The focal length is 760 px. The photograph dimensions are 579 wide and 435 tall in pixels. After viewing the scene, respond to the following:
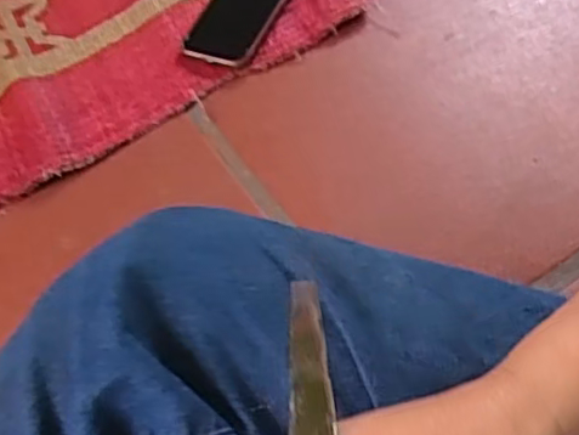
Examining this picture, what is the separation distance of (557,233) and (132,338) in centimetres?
44.5

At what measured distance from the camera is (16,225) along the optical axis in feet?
2.236

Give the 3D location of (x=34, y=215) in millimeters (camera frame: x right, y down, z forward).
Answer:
(-223, -1, 689)

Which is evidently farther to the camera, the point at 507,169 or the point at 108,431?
the point at 507,169

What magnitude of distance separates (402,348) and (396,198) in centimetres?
34.1

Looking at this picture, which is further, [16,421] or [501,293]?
[501,293]

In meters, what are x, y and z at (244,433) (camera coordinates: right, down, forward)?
(-0.020, 0.097, 0.345)

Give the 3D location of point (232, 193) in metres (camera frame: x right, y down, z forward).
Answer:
(-0.052, -0.022, 0.719)

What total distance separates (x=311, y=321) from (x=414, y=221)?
15.67 inches

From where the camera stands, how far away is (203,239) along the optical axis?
0.371 metres

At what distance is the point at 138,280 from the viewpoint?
1.172 feet

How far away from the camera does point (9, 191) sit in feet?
2.305

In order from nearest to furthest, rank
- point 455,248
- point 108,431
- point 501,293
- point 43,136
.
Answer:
1. point 108,431
2. point 501,293
3. point 455,248
4. point 43,136

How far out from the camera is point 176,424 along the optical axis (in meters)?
0.335

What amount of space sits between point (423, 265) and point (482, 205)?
29.8 centimetres

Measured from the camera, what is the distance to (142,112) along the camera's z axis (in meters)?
0.756

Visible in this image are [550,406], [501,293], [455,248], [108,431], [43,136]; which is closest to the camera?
[550,406]

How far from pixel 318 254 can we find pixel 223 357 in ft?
0.224

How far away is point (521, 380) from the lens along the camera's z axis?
28.7cm

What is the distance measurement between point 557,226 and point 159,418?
44.7 cm

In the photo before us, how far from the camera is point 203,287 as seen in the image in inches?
14.10

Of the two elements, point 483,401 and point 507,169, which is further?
point 507,169

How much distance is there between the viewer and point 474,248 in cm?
66.0
